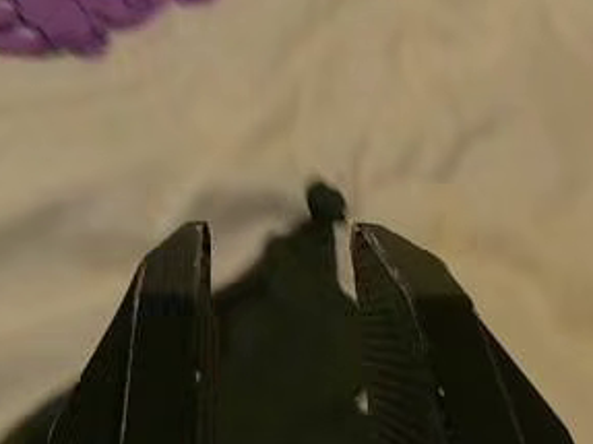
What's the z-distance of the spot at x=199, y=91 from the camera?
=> Approximately 0.338 m.
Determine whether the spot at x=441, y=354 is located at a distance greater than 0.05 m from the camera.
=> yes
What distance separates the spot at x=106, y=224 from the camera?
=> Maybe 0.286 m.
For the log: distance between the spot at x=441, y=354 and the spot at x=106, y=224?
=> The distance is about 0.216 m.
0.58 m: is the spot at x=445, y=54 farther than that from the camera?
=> no
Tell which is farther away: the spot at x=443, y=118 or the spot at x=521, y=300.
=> It's the spot at x=443, y=118.
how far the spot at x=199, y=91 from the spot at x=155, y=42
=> Around 0.037 m, point to point.
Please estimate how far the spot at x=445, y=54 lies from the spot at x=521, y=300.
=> roughly 0.114 m
